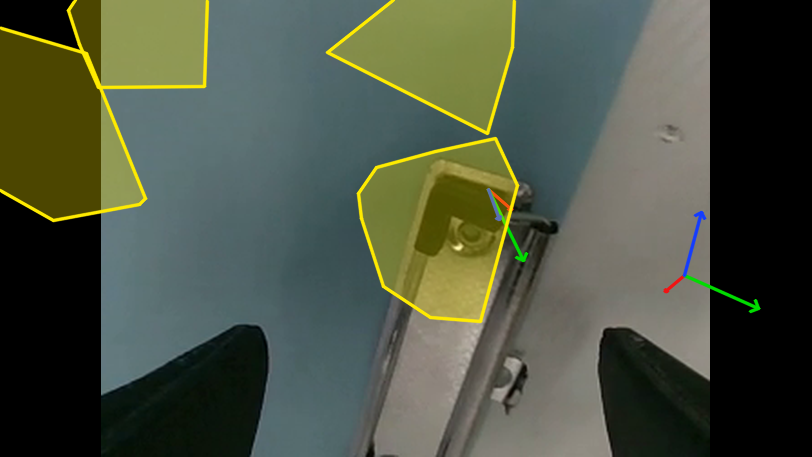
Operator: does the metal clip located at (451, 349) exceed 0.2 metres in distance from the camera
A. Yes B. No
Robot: B. No
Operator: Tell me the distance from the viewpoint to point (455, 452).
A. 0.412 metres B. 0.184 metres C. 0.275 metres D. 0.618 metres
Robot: B. 0.184 metres
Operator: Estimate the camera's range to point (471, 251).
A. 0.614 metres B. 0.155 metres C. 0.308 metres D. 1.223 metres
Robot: B. 0.155 metres
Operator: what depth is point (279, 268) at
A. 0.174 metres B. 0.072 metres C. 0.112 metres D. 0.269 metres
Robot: A. 0.174 metres
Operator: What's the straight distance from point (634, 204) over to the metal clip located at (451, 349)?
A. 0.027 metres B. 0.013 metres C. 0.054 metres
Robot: C. 0.054 metres
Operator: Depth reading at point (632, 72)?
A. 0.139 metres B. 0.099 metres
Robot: A. 0.139 metres
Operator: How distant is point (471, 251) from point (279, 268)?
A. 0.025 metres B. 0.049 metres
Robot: B. 0.049 metres
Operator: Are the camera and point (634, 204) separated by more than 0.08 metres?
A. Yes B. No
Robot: A. Yes
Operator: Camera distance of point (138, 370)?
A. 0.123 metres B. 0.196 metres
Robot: B. 0.196 metres
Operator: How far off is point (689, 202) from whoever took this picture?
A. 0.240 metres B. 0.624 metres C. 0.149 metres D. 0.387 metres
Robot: C. 0.149 metres
